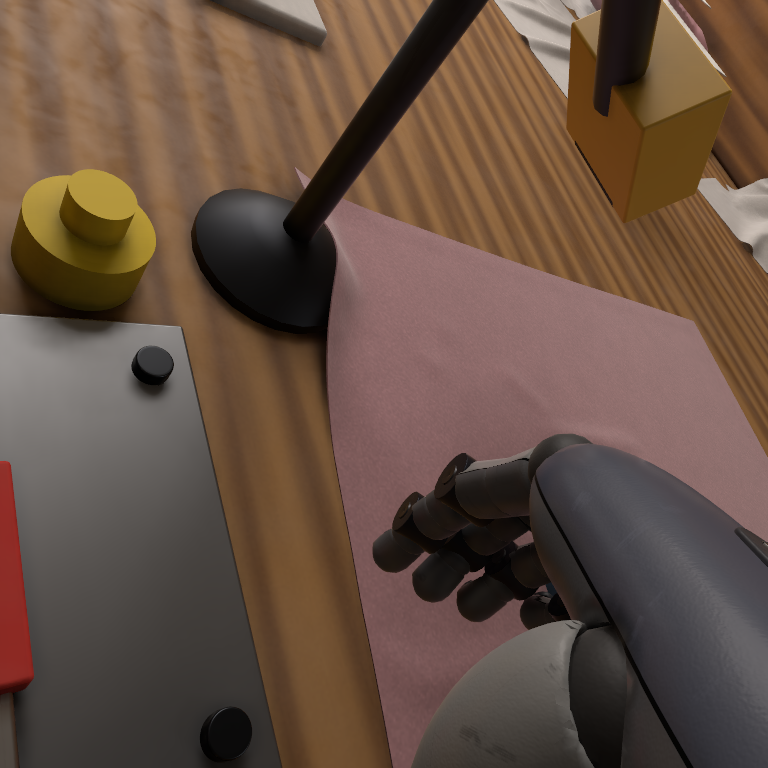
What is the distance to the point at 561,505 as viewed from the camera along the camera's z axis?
0.116m

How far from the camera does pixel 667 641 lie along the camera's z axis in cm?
8.1

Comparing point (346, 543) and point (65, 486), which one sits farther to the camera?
point (346, 543)

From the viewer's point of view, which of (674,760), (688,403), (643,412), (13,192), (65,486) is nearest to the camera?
(674,760)

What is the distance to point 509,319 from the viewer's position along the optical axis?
54.0cm

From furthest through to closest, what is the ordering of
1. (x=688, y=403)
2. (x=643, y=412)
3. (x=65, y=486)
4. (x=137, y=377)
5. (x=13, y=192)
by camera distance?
1. (x=688, y=403)
2. (x=643, y=412)
3. (x=13, y=192)
4. (x=137, y=377)
5. (x=65, y=486)

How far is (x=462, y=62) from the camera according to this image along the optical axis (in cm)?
80.0

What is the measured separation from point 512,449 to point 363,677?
20.5 cm

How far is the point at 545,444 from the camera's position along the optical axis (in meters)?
0.142

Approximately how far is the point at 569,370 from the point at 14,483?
0.437 metres

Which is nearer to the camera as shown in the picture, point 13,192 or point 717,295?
point 13,192

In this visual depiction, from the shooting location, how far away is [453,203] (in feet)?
1.941

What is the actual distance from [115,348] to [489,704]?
26.2 cm

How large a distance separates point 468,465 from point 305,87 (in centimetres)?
47.0

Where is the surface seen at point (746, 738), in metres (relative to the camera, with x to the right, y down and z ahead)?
(0.039, 0.038, 0.068)

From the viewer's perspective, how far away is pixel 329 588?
0.311m

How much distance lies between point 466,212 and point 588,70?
0.230m

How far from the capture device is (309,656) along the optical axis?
0.287 meters

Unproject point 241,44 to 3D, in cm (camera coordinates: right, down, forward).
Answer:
(-11.7, -28.0, 52.2)

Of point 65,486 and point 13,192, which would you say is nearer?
point 65,486

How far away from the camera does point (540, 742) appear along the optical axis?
86 mm

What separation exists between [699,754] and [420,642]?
10.66 inches

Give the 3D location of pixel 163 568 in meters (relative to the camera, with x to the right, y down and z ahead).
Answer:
(-0.091, 0.076, 0.262)
